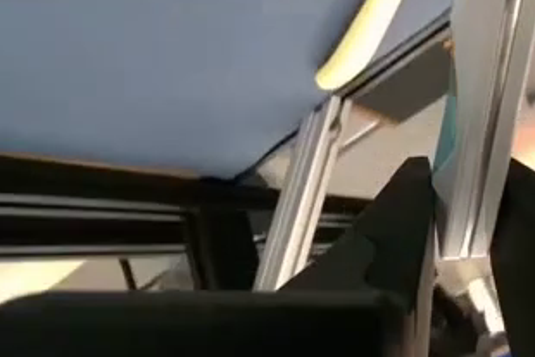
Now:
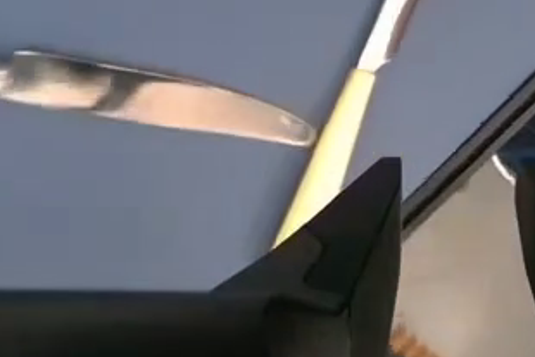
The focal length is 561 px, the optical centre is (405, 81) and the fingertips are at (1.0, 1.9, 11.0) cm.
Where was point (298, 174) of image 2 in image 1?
[351, 13]
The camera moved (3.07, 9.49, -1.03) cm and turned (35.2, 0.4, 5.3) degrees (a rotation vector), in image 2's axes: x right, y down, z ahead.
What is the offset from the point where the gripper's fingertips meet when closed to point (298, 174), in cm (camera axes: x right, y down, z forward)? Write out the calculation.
Match in image 1: (351, 13)
Lens distortion: small
Without the rotation = (351, 13) rotated by (-35.2, -0.4, -5.3) degrees = (351, 389)
Disparity in y = 389 - 174 = 215 px
Pixels from centre = 389 - 81 = 308 px
Depth = (focal length * move down - pixels from centre * move ahead) / disparity = (561 * 9.49 - 308 * (-1.03)) / 215 = (5323.89 - (-317.24)) / 215 = 5641.13 / 215 = 26.2 cm
Right of the camera = (x - centre x) * depth / focal length = (298 - 405) * 26.2 / 561 = -5.0 cm
Down from the camera = (y - centre y) * depth / focal length = (174 - 81) * 26.2 / 561 = 4.3 cm
Offset = (right, down, depth) - fingertips = (-5.0, 4.3, 26.2) - (1.0, 1.9, 11.0) = (-6.0, 2.4, 15.2) cm
Would the fingertips close on that exact spot? no
